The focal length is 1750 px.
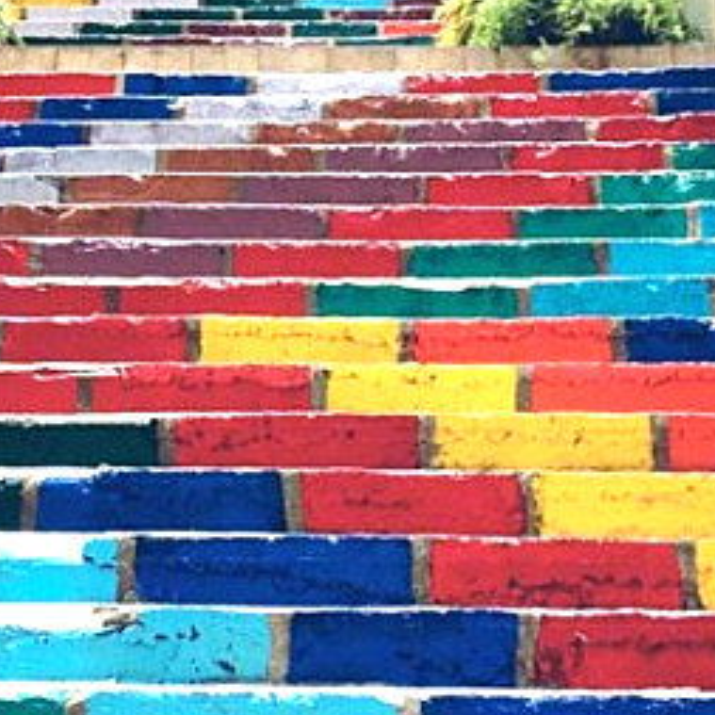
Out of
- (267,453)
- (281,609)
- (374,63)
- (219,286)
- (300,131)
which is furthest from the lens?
(374,63)

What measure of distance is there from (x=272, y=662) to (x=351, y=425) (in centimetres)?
93

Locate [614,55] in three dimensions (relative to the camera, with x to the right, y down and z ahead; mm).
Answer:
(1079, -1275, 7538)

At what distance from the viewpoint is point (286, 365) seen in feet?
15.4

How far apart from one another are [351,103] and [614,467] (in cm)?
292

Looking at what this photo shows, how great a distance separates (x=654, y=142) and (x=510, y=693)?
3.45 metres

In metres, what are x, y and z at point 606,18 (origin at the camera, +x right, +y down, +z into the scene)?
(1.06, -1.45, 7.63)

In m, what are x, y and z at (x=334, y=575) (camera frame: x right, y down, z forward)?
(-0.05, 0.47, 3.79)

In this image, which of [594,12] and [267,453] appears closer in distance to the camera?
[267,453]

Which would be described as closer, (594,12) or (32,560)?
(32,560)

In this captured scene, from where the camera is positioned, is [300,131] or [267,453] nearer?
[267,453]

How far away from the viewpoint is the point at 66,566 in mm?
3840

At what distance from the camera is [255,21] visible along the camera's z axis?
9.55 meters

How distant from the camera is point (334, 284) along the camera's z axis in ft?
17.0

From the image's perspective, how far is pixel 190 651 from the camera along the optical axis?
3556 millimetres

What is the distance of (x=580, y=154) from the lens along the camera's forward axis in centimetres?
630

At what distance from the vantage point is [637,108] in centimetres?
687

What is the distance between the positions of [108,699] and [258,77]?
4.42 meters

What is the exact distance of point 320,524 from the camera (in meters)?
4.07

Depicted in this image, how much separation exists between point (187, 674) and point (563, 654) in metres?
0.76

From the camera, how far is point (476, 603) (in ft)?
12.4

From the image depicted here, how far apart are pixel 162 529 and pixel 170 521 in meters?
0.03

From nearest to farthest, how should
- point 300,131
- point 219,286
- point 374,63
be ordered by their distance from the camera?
point 219,286 < point 300,131 < point 374,63
